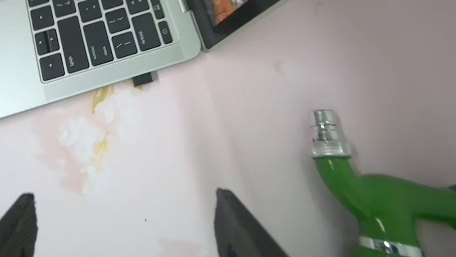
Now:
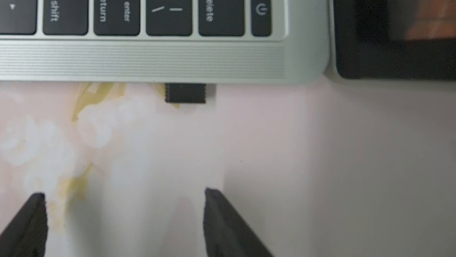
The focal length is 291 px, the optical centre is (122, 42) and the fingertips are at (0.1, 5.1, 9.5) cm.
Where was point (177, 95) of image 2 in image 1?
[139, 82]
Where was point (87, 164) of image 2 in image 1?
[105, 132]
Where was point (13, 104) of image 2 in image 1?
[60, 115]
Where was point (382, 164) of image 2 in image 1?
[246, 84]
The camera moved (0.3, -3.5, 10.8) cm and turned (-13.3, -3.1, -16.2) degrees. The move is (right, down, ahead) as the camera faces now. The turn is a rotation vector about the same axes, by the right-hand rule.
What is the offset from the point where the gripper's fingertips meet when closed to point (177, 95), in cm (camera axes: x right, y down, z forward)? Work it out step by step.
Same point in image 1: (139, 82)
Lens distortion: small
Corrected for the turn = (139, 82) rotated by (13.3, 3.1, 16.2) degrees = (152, 20)
Disparity in y = 20 - 95 = -75 px
Pixels from centre = 20 - 42 = -22 px
Depth = (focal length * move down - pixels from centre * move ahead) / disparity = (291 * (-3.5) - (-22) * 10.8) / (-75) = (-1018.5 - (-237.6)) / (-75) = -780.9 / (-75) = 10.4 cm
Right of the camera = (x - centre x) * depth / focal length = (177 - 122) * 10.4 / 291 = 2.0 cm
Down from the camera = (y - centre y) * depth / focal length = (95 - 42) * 10.4 / 291 = 1.9 cm
From the fingertips = (right, down, depth) - fingertips = (2.0, 1.9, 10.4) - (0.1, 5.1, 9.5) = (1.9, -3.2, 0.9) cm
Would closing now pinch that exact spot? no
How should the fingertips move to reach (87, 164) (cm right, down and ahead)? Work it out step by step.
Same point in image 1: (105, 132)
Lens distortion: small
Corrected for the turn = (105, 132) rotated by (13.3, 3.1, 16.2) degrees = (107, 57)
Disparity in y = 57 - 164 = -107 px
Pixels from centre = 57 - 42 = 15 px
Depth = (focal length * move down - pixels from centre * move ahead) / disparity = (291 * (-3.5) - 15 * 10.8) / (-107) = (-1018.5 - 162) / (-107) = -1180.5 / (-107) = 11.0 cm
Right of the camera: about -1.4 cm
Down from the camera: about 4.3 cm
From the fingertips = (right, down, depth) - fingertips = (-1.4, 4.3, 11.0) - (0.1, 5.1, 9.5) = (-1.5, -0.8, 1.5) cm
Would closing now pinch that exact spot? no
